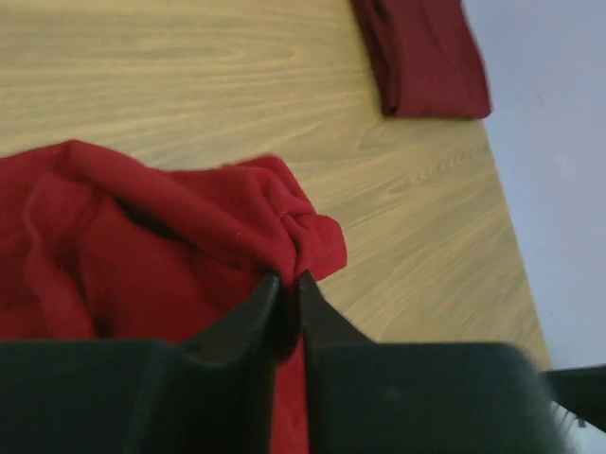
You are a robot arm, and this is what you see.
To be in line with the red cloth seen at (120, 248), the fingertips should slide 3.9 inches to the left.
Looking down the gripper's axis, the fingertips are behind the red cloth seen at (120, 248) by 1.9 inches.
